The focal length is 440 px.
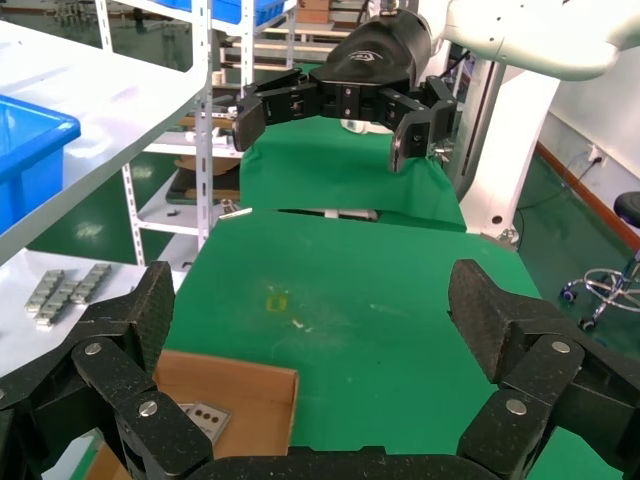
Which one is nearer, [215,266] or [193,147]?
[215,266]

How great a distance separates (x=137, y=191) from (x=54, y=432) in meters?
2.725

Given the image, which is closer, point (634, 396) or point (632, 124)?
point (634, 396)

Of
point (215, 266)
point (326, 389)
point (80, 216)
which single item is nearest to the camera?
point (326, 389)

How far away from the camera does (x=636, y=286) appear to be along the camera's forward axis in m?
2.352

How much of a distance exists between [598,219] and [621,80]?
0.918m

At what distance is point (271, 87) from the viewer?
0.329m

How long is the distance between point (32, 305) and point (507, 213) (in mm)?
1865

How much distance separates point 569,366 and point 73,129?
391mm

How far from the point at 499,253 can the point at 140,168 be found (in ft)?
8.417

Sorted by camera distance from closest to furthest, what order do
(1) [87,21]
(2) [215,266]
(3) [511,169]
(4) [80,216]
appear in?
(2) [215,266], (3) [511,169], (4) [80,216], (1) [87,21]

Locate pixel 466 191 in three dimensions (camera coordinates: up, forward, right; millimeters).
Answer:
(217, 2012, 647)

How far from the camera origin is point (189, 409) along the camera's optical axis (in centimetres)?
49.7

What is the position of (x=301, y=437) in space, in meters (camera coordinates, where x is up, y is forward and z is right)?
(-0.227, 0.497, -0.022)

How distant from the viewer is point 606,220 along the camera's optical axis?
2965mm

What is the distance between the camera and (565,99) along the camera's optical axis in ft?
11.708

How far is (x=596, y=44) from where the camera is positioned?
0.538 metres

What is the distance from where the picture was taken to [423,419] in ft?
1.769

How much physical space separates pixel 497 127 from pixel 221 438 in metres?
1.751

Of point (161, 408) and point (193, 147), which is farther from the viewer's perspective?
point (193, 147)

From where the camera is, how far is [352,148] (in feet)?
4.533

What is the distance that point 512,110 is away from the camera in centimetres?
180.5

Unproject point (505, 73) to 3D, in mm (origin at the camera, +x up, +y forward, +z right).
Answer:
(642, 1747, 708)
